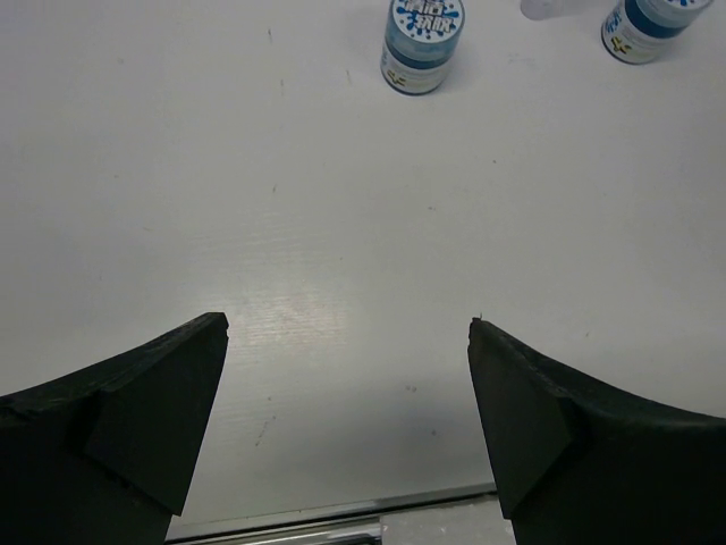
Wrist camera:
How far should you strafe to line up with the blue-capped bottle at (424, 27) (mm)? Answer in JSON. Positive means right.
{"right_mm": 54}
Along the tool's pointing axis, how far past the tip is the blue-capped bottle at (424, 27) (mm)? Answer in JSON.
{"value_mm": 304}
